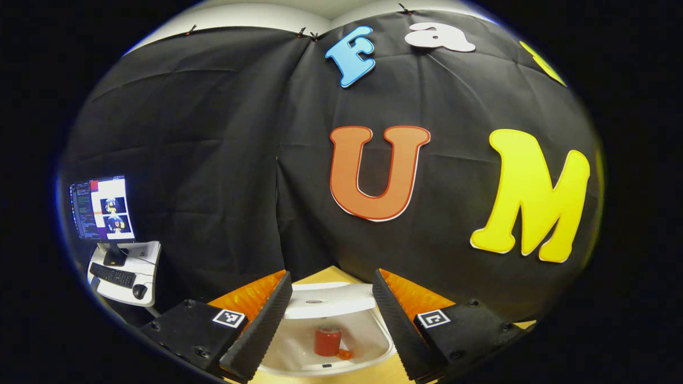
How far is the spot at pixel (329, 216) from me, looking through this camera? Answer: Around 58.8 cm
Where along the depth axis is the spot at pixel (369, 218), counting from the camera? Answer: Around 49.1 cm
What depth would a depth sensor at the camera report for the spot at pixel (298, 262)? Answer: Around 75.3 cm
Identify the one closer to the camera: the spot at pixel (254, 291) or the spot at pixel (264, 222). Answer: The spot at pixel (254, 291)
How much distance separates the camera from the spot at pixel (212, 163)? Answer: Around 58.0 cm
